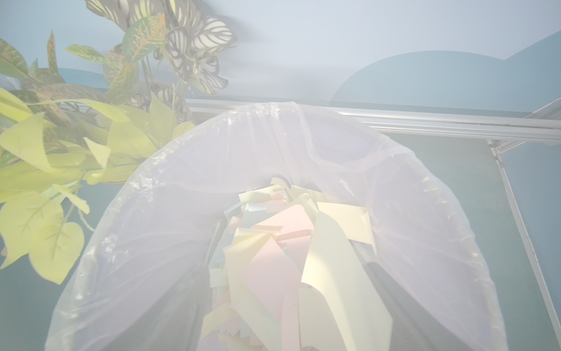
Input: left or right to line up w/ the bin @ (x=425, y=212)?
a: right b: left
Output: a
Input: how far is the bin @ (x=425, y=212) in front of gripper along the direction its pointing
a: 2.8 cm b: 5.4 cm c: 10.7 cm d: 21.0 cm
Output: b
